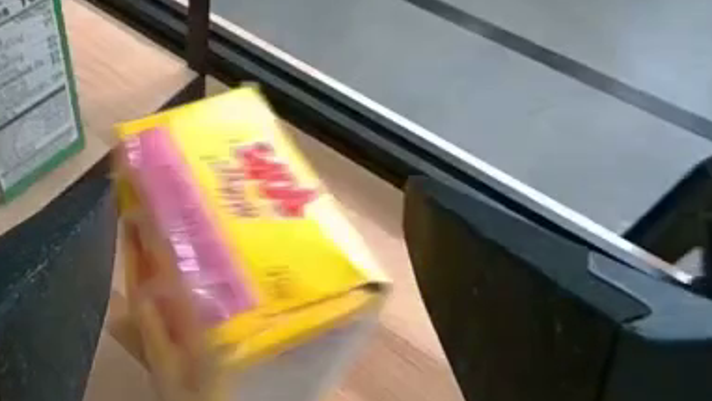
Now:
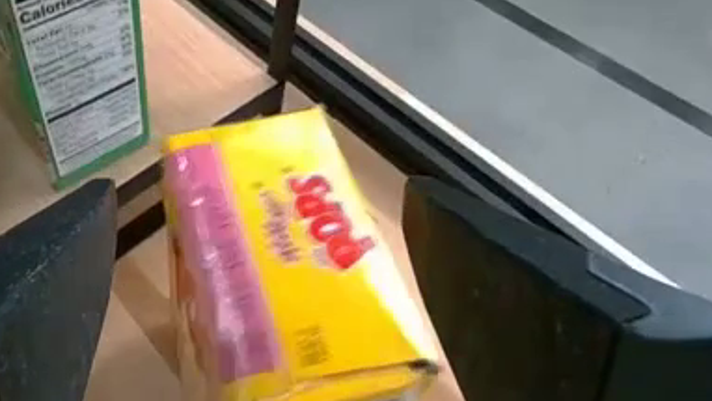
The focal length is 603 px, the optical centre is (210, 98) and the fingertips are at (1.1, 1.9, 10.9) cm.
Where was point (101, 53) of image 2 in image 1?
[31, 63]
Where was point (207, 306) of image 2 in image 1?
[174, 274]
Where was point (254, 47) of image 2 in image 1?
[169, 45]
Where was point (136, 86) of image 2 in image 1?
[67, 92]
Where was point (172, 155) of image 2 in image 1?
[122, 144]
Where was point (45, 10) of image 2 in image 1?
out of view
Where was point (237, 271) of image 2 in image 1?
[200, 234]
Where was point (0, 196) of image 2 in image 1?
out of view
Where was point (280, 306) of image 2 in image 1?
[244, 257]
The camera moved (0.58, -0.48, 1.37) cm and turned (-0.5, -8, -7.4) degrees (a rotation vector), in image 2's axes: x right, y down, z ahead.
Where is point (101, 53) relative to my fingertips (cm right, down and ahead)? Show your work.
In image 1: (31, 63)
Lens distortion: small
Corrected for the turn = (31, 63) rotated by (0.5, 8, 7.4) degrees = (125, 42)
Shift in x = 125 − 101 = 24 px
Pixels from centre = 125 − 210 = -85 px
Depth = (focal length × move right − pixels from centre × move ahead) / shift = (603 × 0.58 − (-85) × 1.37) / 24 = (349.74 − (-116.45)) / 24 = 466.19 / 24 = 19.4 cm
Right of the camera = (x − centre x) × depth / focal length = (101 − 210) × 19.4 / 603 = -3.5 cm
Down from the camera = (y − centre y) × depth / focal length = (53 − 98) × 19.4 / 603 = -1.4 cm
Offset = (right, down, depth) − fingertips = (-3.5, -1.4, 19.4) − (1.1, 1.9, 10.9) = (-4.6, -3.3, 8.5) cm
Between the fingers? no
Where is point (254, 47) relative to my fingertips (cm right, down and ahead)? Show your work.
In image 1: (169, 45)
Lens distortion: small
Corrected for the turn = (169, 45) rotated by (0.5, 8, 7.4) degrees = (261, 40)
Shift in x = 261 − 254 = 7 px, too small to triangulate
Estimated depth ≈ 33.3 cm
Right of the camera = (x − centre x) × depth / focal length = (254 − 210) × 33.3 / 603 = 2.4 cm
Down from the camera = (y − centre y) × depth / focal length = (47 − 98) × 33.3 / 603 = -2.8 cm
Offset = (right, down, depth) − fingertips = (2.4, -2.8, 33.3) − (1.1, 1.9, 10.9) = (1.3, -4.7, 22.4) cm
Between the fingers? no
